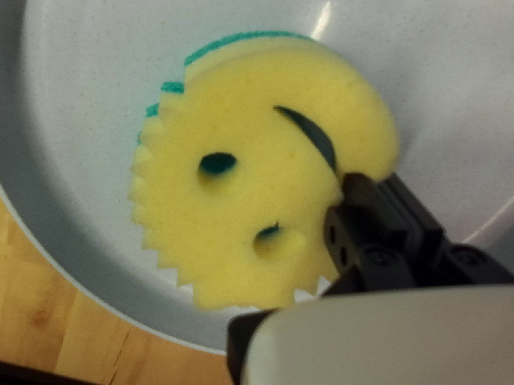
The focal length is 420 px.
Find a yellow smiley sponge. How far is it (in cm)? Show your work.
Pixel: (234, 191)
Endpoints: (192, 285), (321, 44)
Size in pixels = sqrt((321 - 192)**2 + (285 - 44)**2) = 273 px
Real size ~ 9.4 cm
Depth = focal length * real size / size in pixels = 420 * 9.4 / 273 = 14.5 cm
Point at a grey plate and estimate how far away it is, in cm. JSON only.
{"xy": [470, 63], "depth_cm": 16.4}
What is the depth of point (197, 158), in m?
0.141
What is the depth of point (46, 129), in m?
0.174
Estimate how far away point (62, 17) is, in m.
0.154
